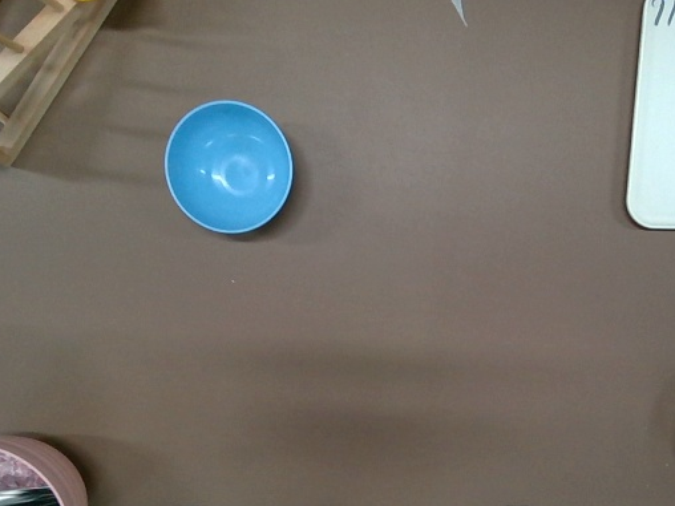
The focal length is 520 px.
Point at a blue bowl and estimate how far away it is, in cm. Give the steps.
Pixel: (227, 157)
Opposite edges: (228, 101), (228, 233)
Size in pixels = 233 − 101 = 132 px
True size ≈ 13.5 cm
Distance = focal length × true size ÷ size in pixels = 520 × 13.5 ÷ 132 = 53.2 cm
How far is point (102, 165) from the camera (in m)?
0.590
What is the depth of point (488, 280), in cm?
60.6
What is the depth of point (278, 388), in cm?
63.3
